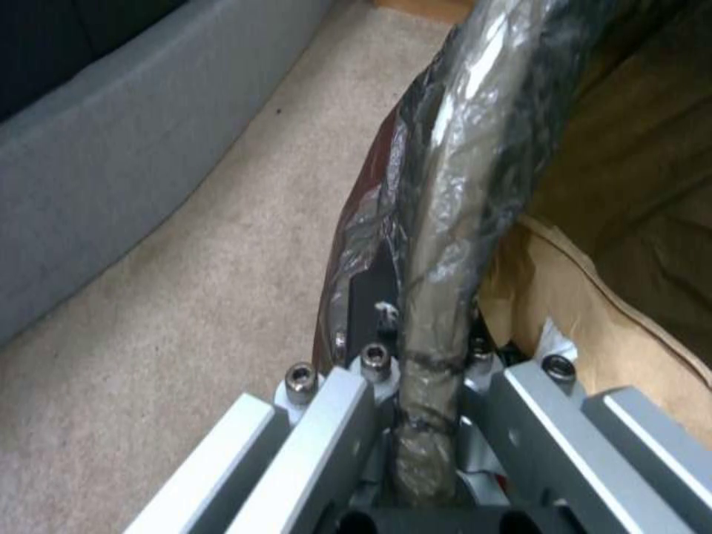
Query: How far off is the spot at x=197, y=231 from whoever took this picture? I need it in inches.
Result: Estimated at 20.1 in.
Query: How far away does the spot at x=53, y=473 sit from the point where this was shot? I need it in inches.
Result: The camera is 13.7 in from the spot at x=53, y=473.
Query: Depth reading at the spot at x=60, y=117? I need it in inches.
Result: Estimated at 14.3 in.
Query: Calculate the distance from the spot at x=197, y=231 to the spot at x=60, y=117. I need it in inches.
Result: I get 7.2 in.
